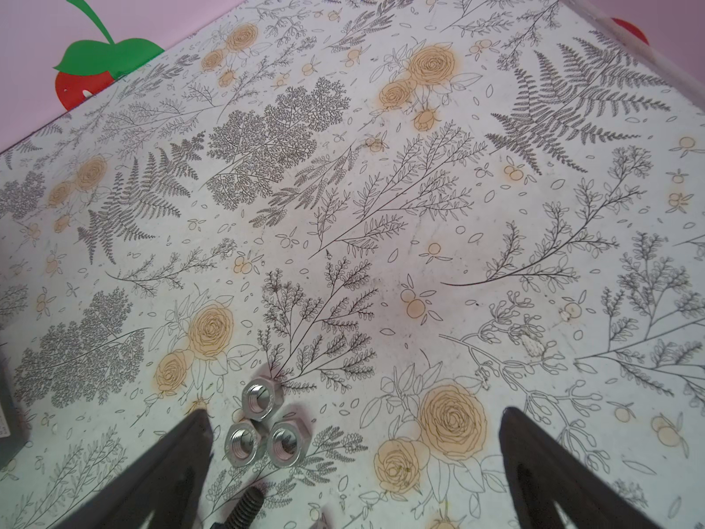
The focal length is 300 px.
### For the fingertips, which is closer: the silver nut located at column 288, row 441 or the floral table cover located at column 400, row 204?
The silver nut

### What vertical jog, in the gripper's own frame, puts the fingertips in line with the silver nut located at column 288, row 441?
Down: 9.6 cm

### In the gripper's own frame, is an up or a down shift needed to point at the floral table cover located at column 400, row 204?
Up

